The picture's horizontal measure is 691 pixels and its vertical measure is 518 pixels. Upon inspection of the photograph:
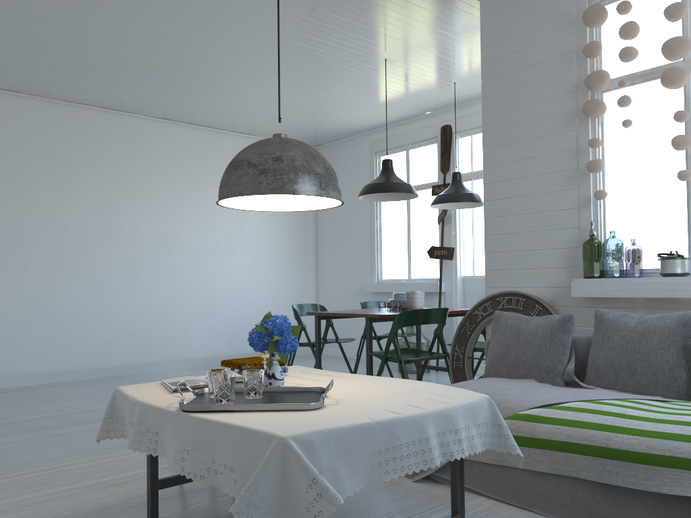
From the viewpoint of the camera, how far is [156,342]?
28.3 feet

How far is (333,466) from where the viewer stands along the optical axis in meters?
2.04

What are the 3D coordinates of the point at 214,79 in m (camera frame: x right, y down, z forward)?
(-1.56, -2.27, 7.14)

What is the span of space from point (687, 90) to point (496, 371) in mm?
2272

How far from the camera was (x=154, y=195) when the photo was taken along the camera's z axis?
28.4ft

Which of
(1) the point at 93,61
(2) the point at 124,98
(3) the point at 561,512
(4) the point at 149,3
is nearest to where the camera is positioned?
(3) the point at 561,512

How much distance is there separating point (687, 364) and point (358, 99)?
563 cm

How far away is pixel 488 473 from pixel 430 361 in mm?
5273

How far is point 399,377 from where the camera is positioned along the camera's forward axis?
25.4ft

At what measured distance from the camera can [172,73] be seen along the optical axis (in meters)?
6.92

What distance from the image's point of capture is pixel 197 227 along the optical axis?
29.8 feet

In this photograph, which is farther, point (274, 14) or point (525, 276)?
point (274, 14)

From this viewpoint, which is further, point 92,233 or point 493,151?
point 92,233

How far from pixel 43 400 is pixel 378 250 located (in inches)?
202

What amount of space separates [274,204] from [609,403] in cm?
207

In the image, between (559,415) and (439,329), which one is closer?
(559,415)

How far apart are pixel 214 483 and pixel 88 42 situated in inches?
209

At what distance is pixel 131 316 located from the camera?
8.38 metres

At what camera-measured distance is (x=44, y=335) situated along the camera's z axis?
7.64m

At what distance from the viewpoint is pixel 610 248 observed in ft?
33.3

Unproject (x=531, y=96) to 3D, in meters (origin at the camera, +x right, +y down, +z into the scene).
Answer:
(1.49, -1.39, 4.78)

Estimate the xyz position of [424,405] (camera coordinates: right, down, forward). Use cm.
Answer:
(32, 55, 244)

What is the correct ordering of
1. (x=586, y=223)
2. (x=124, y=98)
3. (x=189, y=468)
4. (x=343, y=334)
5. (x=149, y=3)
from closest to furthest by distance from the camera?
(x=189, y=468)
(x=586, y=223)
(x=149, y=3)
(x=124, y=98)
(x=343, y=334)
